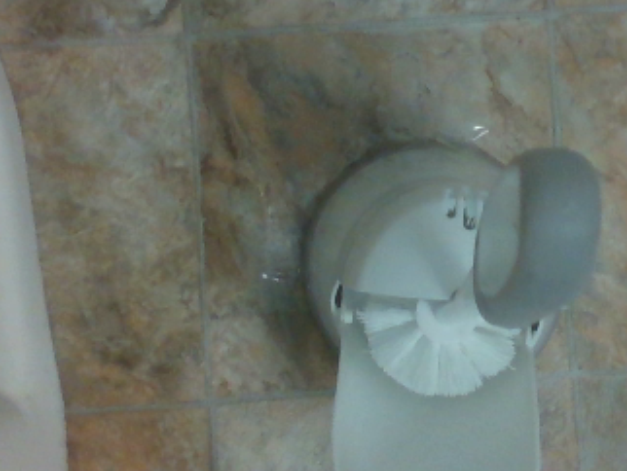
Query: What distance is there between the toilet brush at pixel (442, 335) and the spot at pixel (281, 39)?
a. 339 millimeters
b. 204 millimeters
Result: b
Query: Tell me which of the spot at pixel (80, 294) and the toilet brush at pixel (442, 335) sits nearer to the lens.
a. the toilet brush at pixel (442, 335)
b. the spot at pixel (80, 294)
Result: a
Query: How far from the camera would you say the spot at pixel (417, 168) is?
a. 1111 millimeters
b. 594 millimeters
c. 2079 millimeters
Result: b
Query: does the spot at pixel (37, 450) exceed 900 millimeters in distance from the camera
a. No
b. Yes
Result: a
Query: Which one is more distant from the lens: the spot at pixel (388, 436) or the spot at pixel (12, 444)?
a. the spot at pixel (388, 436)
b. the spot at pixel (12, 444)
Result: b
